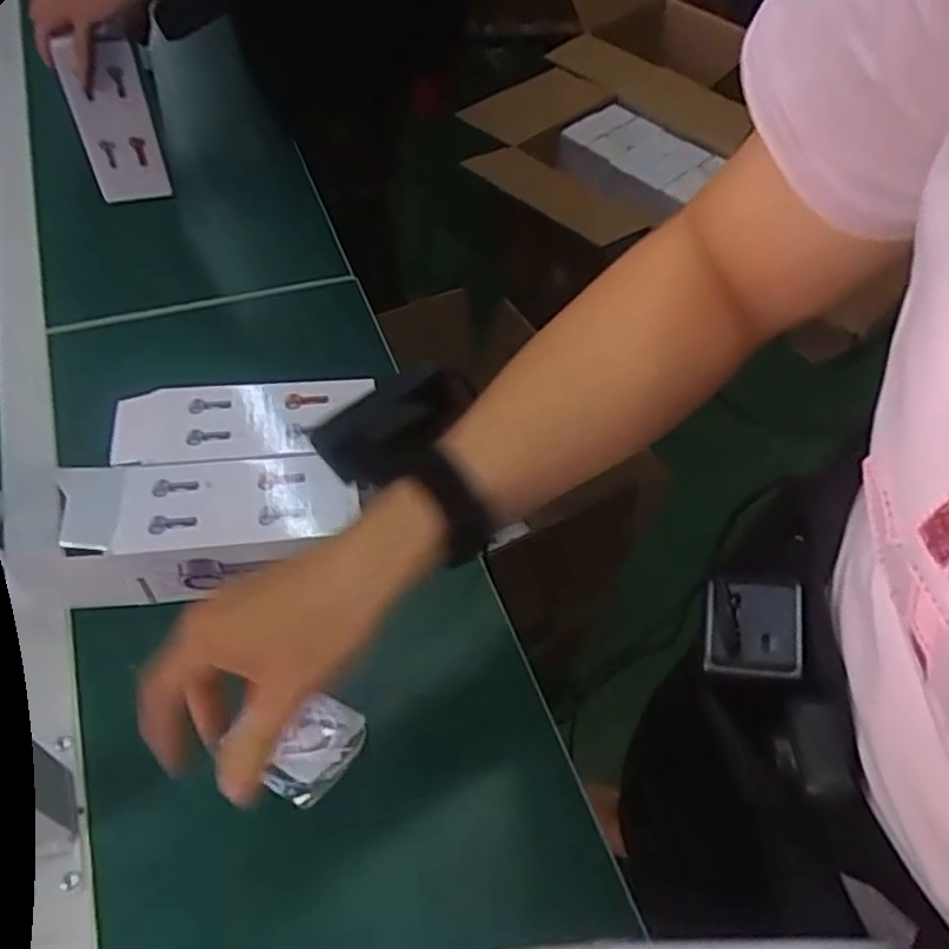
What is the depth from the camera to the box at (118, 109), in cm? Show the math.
Opposite edges: (68, 36), (115, 204)
True span across the view ≈ 16.8 cm
Apparent span = √((115 - 68)² + (204 - 36)²) = 174 px
Focal length ≈ 750 px
Distance from the camera = focal length · true span / apparent span = 750 · 16.8 / 174 = 72.4 cm
